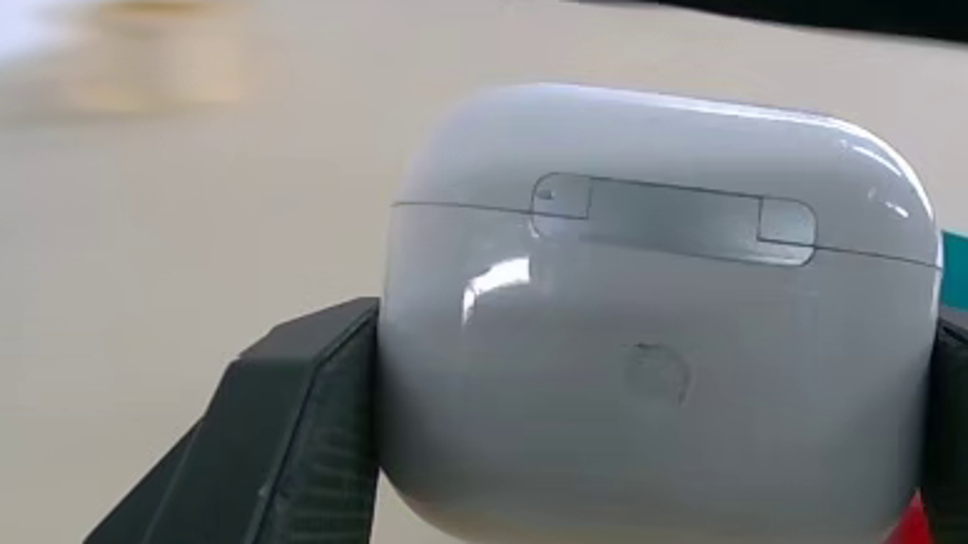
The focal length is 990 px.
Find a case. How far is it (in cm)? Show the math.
Position in the image: (659, 328)
Endpoints: (382, 299), (927, 366)
Apparent span = sqrt((927 - 382)^2 + (366 - 299)^2) = 549 px
Physical span: about 5.1 cm
Distance from the camera = focal length * physical span / apparent span = 990 * 5.1 / 549 = 9.2 cm
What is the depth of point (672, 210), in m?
0.090
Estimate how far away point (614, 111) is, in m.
0.096
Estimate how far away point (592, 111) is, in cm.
9.6
